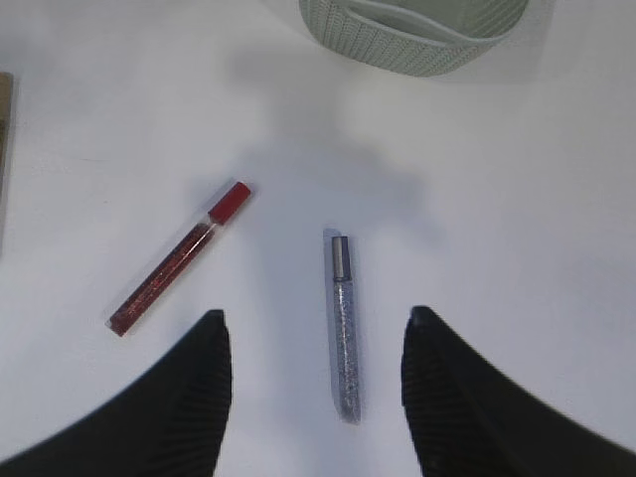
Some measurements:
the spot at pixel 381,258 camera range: 365 millimetres
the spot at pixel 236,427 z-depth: 335 millimetres
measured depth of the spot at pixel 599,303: 385 millimetres
